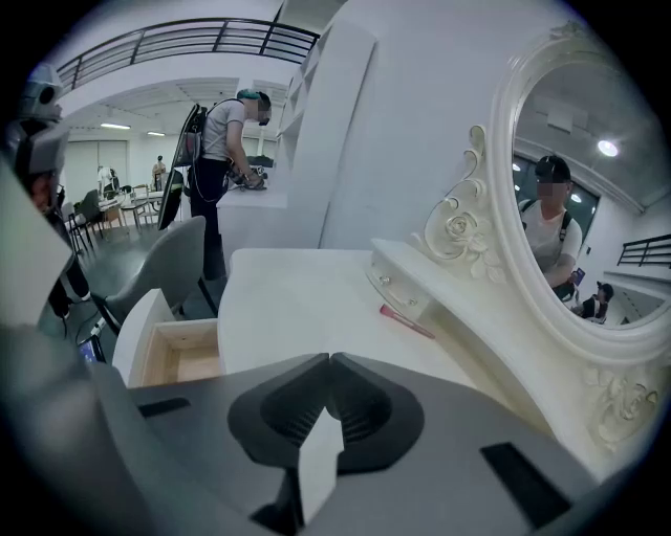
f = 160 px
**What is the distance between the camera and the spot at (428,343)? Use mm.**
about 250 millimeters

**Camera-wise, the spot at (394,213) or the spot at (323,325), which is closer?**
the spot at (323,325)

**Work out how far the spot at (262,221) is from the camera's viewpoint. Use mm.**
about 788 millimeters

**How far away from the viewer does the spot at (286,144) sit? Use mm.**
about 1071 millimeters

